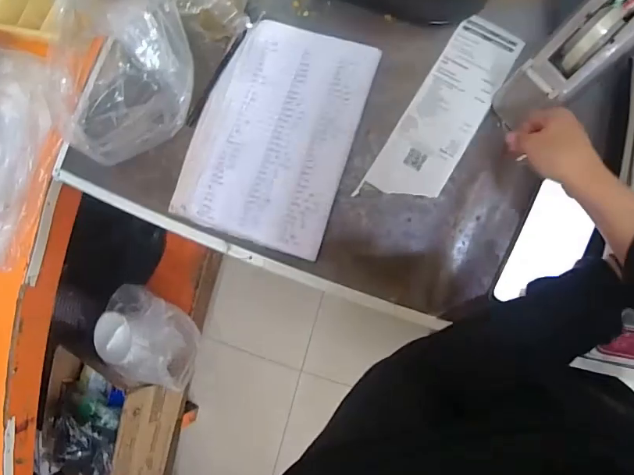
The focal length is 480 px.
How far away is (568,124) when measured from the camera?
1.104 ft

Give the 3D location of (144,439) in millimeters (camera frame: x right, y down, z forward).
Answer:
(-430, 500, 1058)

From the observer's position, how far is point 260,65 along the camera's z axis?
53.6 cm

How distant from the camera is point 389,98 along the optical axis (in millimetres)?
512

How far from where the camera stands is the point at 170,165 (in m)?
0.56

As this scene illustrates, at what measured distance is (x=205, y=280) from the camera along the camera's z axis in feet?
4.09

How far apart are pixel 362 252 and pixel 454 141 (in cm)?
15.5

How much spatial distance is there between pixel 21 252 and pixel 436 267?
1.860 ft

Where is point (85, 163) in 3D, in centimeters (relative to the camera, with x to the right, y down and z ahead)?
(-31.2, -8.8, 58.7)

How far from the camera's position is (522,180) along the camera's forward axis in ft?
1.56

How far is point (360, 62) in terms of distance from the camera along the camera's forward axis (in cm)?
51.8

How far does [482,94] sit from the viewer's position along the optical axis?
49.2 centimetres

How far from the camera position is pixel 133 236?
127.0 cm

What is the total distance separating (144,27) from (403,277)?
1.194 ft

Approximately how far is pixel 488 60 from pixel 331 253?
0.28 meters

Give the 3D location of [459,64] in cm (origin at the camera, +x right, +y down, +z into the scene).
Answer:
(15.7, -19.2, 49.6)

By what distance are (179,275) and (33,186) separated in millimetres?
665

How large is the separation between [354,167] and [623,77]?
1.058 feet
